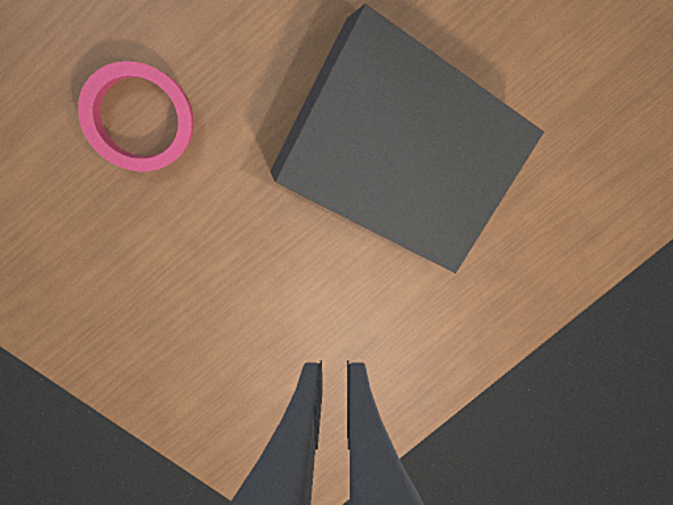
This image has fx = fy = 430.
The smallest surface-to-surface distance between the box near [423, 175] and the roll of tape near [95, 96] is 9 centimeters.
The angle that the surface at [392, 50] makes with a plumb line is 90°.
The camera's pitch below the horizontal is 68°.
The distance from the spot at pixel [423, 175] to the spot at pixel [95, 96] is 32 centimeters.
